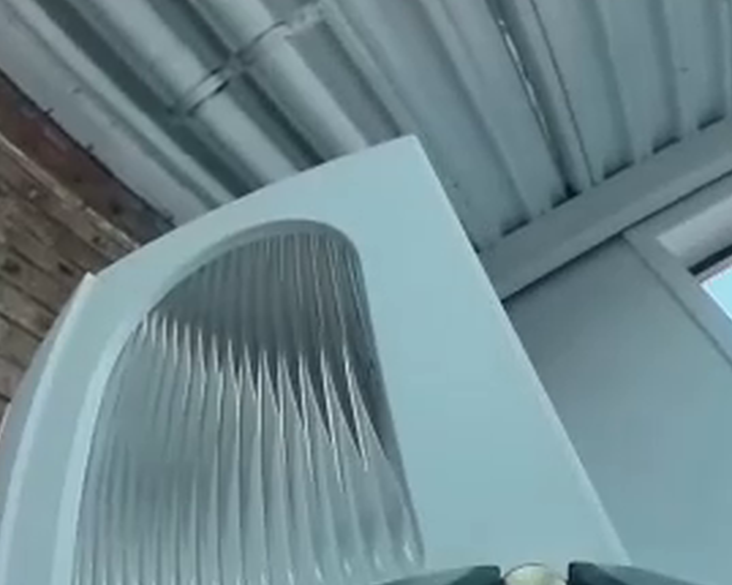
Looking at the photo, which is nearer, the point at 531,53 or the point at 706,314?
the point at 706,314

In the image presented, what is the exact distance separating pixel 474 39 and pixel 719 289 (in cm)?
139.1

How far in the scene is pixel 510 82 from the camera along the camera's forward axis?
4.392ft

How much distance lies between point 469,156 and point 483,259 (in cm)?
43.7

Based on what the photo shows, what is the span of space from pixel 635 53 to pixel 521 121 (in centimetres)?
50.6

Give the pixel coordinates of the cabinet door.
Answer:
(248, 409)

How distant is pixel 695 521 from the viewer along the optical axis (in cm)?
72.6

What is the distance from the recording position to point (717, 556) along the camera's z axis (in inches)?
24.94

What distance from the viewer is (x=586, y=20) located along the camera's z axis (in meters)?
1.173

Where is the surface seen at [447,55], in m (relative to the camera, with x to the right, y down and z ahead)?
(0.212, -0.770, 1.275)

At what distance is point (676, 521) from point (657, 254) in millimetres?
994

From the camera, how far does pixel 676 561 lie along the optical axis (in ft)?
2.297

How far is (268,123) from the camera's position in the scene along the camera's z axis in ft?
3.506

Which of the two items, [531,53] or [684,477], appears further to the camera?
[531,53]

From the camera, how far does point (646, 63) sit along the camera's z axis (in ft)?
4.083

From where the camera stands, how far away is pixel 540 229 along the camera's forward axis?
159.8 cm

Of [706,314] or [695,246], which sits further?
[695,246]

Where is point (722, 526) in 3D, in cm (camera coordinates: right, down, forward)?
(87.6, 60.5, 66.7)
